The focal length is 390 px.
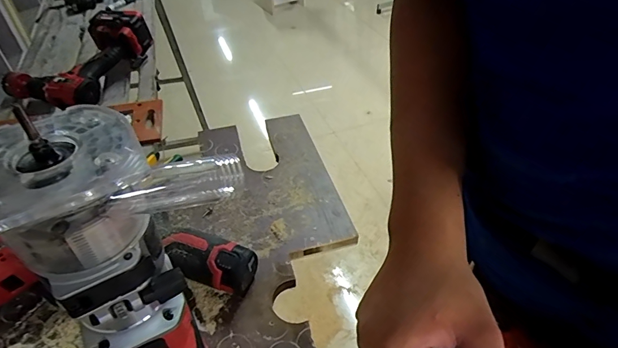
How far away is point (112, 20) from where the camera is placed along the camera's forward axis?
802mm

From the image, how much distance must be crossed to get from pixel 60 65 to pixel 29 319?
71.9cm

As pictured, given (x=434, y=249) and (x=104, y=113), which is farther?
(x=434, y=249)

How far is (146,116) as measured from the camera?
2.273 feet

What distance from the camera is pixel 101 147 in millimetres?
205

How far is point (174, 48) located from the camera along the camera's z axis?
1.685m

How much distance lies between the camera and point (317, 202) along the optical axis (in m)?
0.517

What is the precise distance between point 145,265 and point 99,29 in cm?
75.3

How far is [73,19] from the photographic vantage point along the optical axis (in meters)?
1.092

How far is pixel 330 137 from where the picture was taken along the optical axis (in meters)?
2.093

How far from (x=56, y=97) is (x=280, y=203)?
480mm

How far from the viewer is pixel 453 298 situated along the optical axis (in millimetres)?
255

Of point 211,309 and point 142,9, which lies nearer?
point 211,309

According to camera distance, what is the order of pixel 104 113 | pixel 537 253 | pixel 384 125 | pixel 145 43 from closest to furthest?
pixel 104 113
pixel 537 253
pixel 145 43
pixel 384 125

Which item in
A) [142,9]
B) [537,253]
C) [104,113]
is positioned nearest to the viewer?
[104,113]

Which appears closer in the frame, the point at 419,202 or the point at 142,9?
the point at 419,202

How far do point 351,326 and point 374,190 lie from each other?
686mm

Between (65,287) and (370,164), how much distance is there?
5.838 feet

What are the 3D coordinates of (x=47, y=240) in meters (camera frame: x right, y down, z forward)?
(-0.135, 0.034, 0.195)

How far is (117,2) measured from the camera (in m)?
1.197

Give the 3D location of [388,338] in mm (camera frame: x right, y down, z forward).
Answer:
(49, 101, 244)

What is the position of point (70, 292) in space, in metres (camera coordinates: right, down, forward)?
(-0.129, 0.065, 0.206)

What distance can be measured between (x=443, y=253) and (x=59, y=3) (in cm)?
137.0
